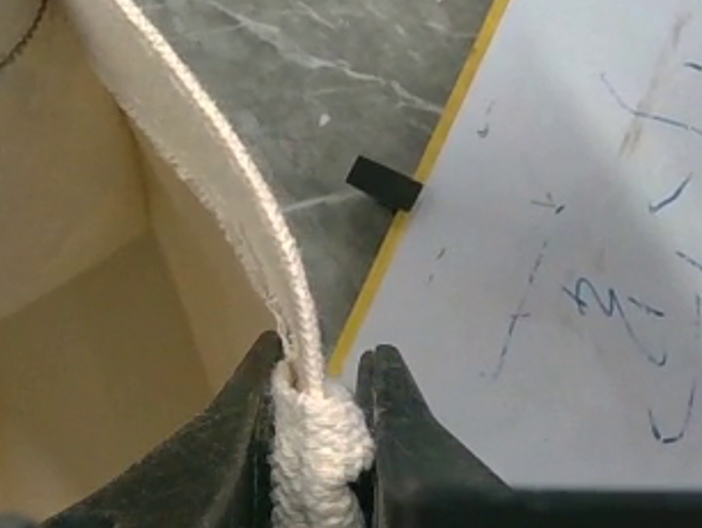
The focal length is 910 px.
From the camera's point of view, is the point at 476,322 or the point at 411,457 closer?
the point at 411,457

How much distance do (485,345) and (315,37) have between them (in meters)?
0.150

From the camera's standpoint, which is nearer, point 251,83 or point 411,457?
point 411,457

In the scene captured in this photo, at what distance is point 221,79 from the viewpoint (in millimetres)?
382

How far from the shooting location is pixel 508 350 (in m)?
0.350

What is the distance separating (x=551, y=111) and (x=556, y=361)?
10.0 cm

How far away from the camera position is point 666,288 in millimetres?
333

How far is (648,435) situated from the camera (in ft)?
1.073

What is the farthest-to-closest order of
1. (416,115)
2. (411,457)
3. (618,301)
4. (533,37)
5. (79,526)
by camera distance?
1. (416,115)
2. (533,37)
3. (618,301)
4. (411,457)
5. (79,526)

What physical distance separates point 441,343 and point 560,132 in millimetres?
97

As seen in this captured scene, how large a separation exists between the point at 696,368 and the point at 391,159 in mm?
154

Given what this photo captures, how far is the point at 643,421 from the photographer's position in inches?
12.93

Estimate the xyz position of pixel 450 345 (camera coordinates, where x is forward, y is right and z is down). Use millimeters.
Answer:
(358, 40, 32)

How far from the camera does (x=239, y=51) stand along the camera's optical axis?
0.382 m

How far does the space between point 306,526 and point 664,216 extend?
0.295 m

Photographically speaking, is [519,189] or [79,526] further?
[519,189]

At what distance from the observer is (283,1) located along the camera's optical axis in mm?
384

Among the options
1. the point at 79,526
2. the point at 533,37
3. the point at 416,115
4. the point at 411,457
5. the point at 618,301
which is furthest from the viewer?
the point at 416,115

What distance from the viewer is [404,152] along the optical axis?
0.398 m

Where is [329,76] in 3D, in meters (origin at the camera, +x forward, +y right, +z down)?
(0.390, -0.009, -0.081)

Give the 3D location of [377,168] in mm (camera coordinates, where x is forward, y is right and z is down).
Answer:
(367, 11, -39)

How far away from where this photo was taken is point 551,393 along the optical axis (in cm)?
34.2
